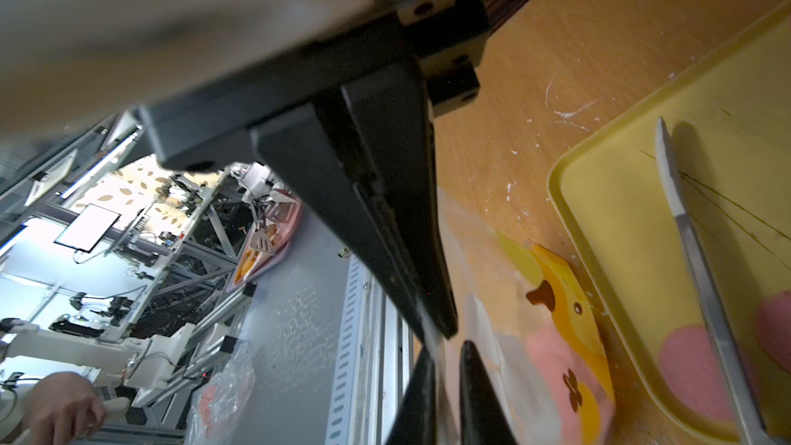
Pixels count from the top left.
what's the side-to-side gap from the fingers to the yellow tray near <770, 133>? right 22.5 centimeters
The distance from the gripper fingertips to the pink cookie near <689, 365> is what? 17.1 centimeters
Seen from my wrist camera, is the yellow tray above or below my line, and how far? up 2.4 centimeters
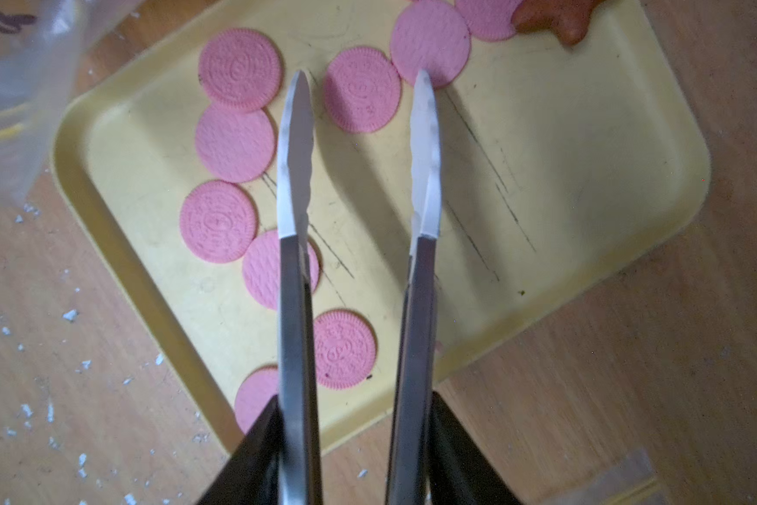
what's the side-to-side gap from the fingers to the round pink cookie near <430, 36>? right 4.4 centimeters
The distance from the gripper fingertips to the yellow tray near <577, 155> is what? 17.7 centimeters
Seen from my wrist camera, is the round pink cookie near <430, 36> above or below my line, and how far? up 11.1 centimeters
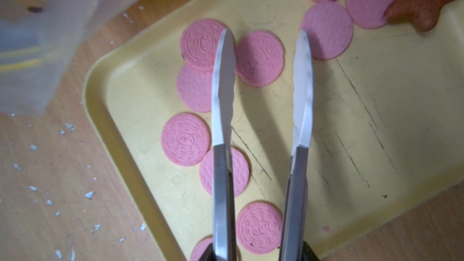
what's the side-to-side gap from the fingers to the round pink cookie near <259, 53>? right 0.4 centimeters
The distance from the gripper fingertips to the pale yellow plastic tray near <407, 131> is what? 15.6 centimeters
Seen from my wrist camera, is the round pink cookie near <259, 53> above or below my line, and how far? up 9.1 centimeters
